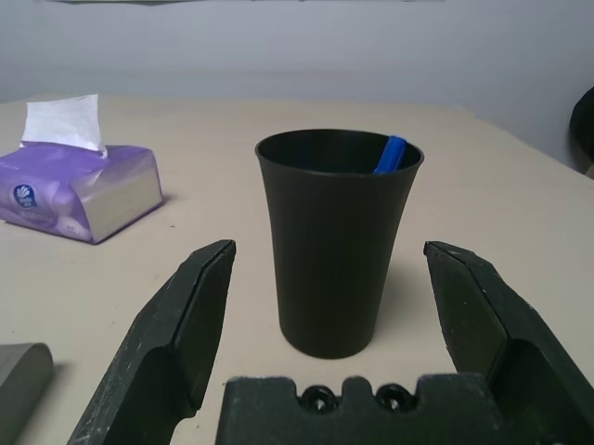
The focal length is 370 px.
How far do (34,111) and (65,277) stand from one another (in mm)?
181

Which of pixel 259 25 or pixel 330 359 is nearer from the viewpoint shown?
pixel 330 359

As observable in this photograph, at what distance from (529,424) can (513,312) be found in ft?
0.07

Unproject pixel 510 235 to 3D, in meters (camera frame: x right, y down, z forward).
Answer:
(0.211, 0.013, 0.350)

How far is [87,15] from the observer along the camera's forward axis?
1.23 meters

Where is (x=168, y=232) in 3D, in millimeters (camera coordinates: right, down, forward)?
(-114, 9, 341)

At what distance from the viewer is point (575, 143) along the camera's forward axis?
4.411 feet

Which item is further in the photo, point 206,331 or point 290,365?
point 290,365

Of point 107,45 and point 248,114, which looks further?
point 107,45

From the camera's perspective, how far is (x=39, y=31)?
126.6 cm

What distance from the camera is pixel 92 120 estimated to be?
315mm

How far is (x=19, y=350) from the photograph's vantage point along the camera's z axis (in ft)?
0.59

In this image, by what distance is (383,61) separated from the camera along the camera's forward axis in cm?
122.4

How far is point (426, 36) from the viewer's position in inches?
46.28

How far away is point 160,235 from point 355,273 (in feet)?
0.71

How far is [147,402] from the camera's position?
0.07m

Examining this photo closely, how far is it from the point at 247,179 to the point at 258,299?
23.6 centimetres
